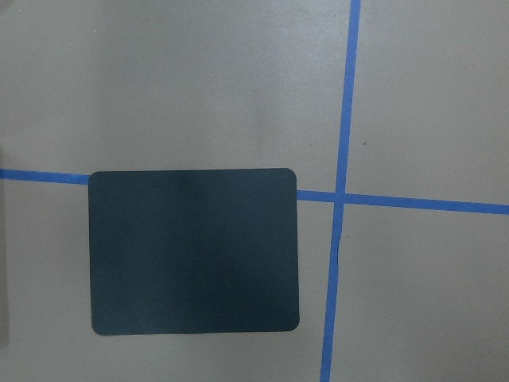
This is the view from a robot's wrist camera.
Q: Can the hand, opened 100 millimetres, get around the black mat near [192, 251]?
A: no
